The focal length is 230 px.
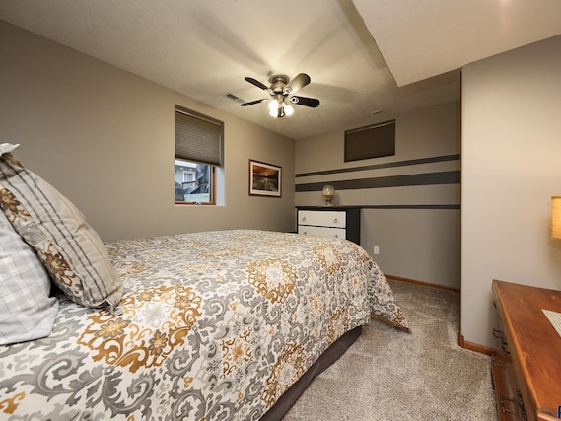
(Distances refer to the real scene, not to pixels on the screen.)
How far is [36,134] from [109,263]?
6.49 ft

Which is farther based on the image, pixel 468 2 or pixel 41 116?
pixel 41 116

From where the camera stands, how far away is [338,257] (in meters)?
1.62

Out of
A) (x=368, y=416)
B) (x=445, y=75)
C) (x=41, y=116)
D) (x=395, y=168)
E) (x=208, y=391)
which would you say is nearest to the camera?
(x=208, y=391)

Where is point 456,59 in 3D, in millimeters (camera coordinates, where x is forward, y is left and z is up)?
(1682, -1328, 1130)

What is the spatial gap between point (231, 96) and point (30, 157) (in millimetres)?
1958

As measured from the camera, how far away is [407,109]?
3180 mm

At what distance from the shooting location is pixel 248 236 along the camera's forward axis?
2180 millimetres

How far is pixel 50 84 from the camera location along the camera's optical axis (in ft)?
6.55

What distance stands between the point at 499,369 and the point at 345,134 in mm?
3417

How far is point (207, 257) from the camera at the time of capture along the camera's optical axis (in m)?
1.31

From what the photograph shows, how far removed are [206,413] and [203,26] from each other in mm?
2377

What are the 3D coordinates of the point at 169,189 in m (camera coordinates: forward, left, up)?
(2.76, 1.32, 0.25)

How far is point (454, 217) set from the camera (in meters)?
2.89

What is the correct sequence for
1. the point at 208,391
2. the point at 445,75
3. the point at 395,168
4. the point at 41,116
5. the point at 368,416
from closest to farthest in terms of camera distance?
the point at 208,391 < the point at 368,416 < the point at 41,116 < the point at 445,75 < the point at 395,168

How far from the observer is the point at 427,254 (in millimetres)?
3099

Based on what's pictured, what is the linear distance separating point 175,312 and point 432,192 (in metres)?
3.38

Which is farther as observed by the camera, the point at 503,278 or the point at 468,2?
the point at 503,278

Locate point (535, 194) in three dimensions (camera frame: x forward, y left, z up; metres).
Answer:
(1.48, -1.70, 0.10)

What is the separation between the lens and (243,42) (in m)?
1.95

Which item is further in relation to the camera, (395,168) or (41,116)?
(395,168)

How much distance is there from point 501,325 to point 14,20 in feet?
12.6

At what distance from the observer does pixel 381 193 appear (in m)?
3.52
